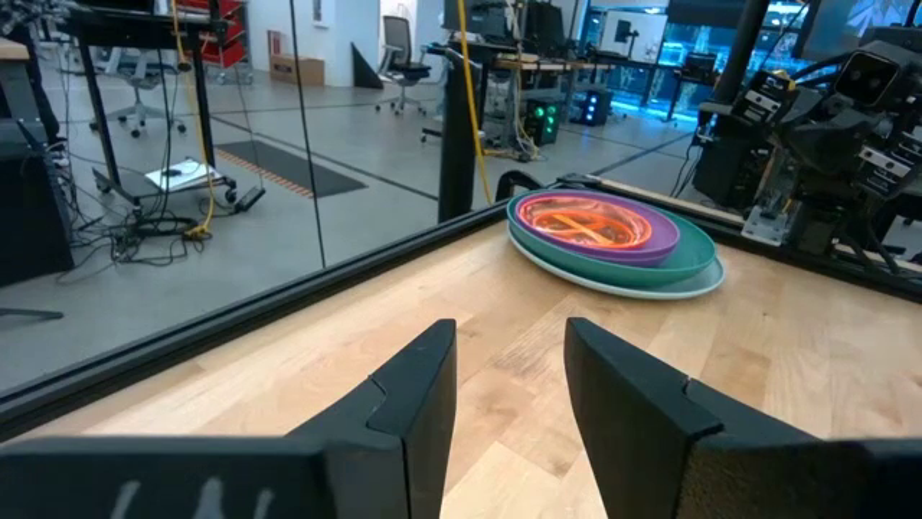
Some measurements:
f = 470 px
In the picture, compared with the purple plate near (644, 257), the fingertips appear lower.
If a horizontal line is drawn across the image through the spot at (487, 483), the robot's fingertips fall above it.
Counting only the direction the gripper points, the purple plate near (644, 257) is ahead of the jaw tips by 37 centimeters.
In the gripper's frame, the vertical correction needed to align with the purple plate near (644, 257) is 11 centimeters down.
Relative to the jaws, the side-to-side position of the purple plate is 18 centimeters to the right.
